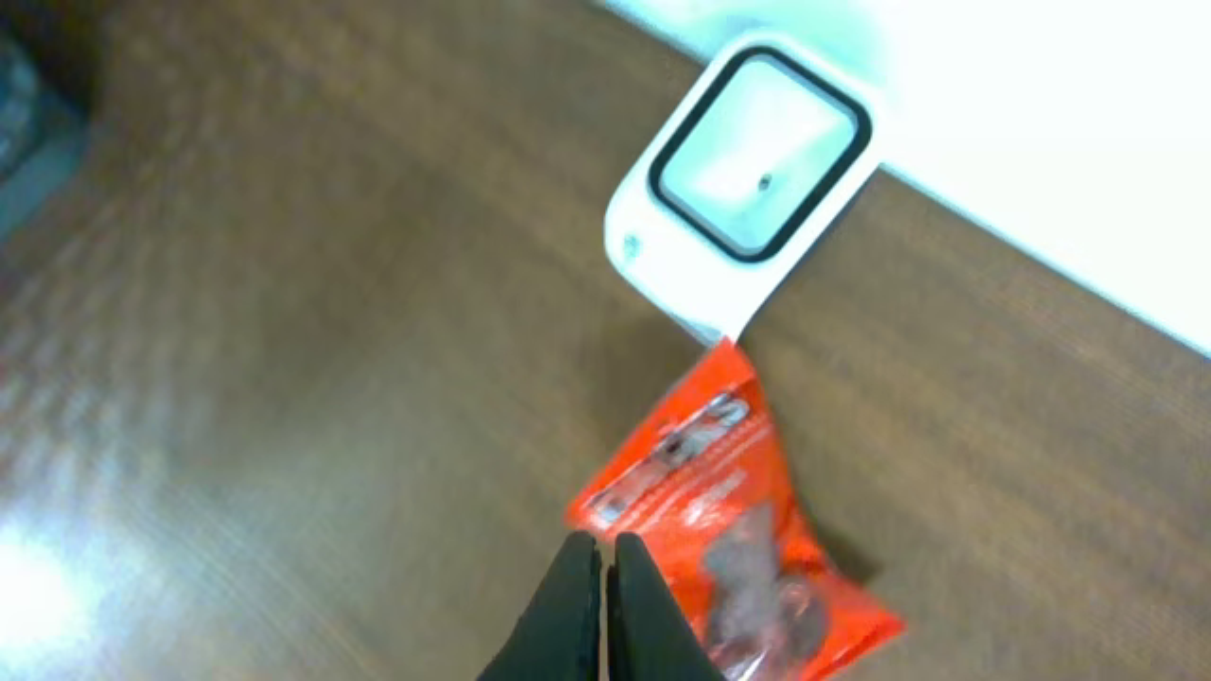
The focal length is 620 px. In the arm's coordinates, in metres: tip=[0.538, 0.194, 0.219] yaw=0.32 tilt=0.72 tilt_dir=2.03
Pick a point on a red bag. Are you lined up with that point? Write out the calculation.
Red bag: at (691, 490)
Going straight down, the gripper lands at: (655, 530)
Gap right in the picture ≈ 0.019 m
Gap up in the picture ≈ 0.020 m
Picture right, in the arm's axes = (cos(yaw), sin(yaw)) = (cos(0.32), sin(0.32)) = (0.949, 0.315)
Picture up, in the arm's axes = (-sin(yaw), cos(yaw)) = (-0.315, 0.949)
Move = gap right × picture right + gap up × picture up = 0.019 × (0.949, 0.315) + 0.020 × (-0.315, 0.949) = (0.012, 0.025) m
Target = tip + move = (0.538, 0.194) + (0.012, 0.025) = (0.550, 0.219) m
Length of the move = √(0.012² + 0.025²) = 0.028 m
Lined up (within 0.02 m)? 0.028 ≥ 0.02, so no
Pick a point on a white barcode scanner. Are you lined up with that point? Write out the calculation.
White barcode scanner: at (759, 159)
Going straight down, the gripper lands at: (655, 530)
Gap right in the picture ≈ 0.054 m
Gap up in the picture ≈ 0.163 m
Picture right, in the arm's axes = (cos(yaw), sin(yaw)) = (cos(0.32), sin(0.32)) = (0.949, 0.315)
Picture up, in the arm's axes = (-sin(yaw), cos(yaw)) = (-0.315, 0.949)
Move = gap right × picture right + gap up × picture up = 0.054 × (0.949, 0.315) + 0.163 × (-0.315, 0.949) = (0.000, 0.172) m
Target = tip + move = (0.538, 0.194) + (0.000, 0.172) = (0.538, 0.366) m
Length of the move = √(0.000² + 0.172²) = 0.172 m
Lined up (within 0.02 m)? 0.172 ≥ 0.02, so no
